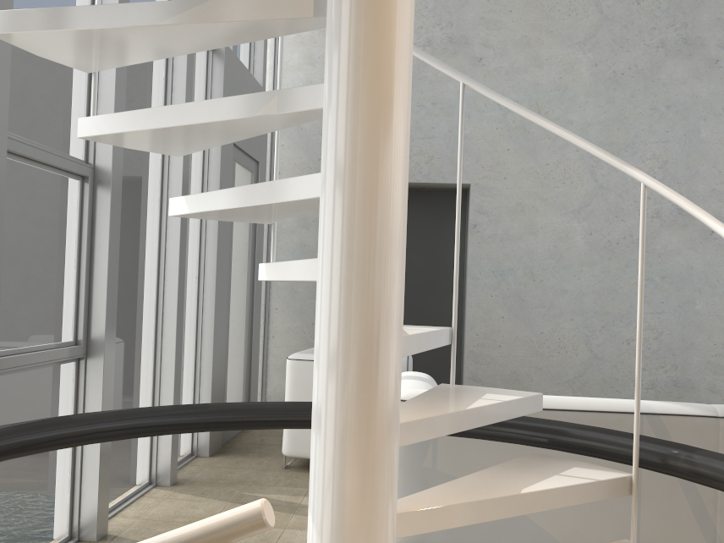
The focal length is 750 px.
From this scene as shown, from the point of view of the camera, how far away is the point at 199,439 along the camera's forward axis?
15.9 feet

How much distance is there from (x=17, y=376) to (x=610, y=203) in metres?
5.28

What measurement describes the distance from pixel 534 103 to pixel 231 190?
16.7 feet

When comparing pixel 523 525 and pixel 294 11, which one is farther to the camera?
pixel 523 525

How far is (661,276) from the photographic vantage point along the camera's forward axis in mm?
6562

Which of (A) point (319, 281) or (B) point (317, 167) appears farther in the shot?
(B) point (317, 167)

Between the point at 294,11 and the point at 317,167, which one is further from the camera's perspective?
the point at 317,167

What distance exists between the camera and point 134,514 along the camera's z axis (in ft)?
11.8

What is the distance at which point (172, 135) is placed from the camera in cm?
213

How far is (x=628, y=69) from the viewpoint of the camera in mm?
6635

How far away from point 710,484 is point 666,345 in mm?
4779

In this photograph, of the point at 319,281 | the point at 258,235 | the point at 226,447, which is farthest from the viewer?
the point at 258,235

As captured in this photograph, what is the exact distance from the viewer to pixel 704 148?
656 cm

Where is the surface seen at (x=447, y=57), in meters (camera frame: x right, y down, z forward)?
(0.77, -1.93, 6.78)

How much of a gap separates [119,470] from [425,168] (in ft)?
13.2

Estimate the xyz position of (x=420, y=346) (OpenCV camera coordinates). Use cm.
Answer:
(18, 22, 223)

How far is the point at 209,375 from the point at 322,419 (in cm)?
336

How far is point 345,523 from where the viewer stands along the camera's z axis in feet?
5.23

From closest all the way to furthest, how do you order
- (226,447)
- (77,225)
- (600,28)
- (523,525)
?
(523,525)
(77,225)
(226,447)
(600,28)

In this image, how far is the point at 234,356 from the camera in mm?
5523

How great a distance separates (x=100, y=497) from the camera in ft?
10.6

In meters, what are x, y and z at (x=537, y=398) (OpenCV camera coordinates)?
(0.57, 0.42, 2.45)

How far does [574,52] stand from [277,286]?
11.1 feet
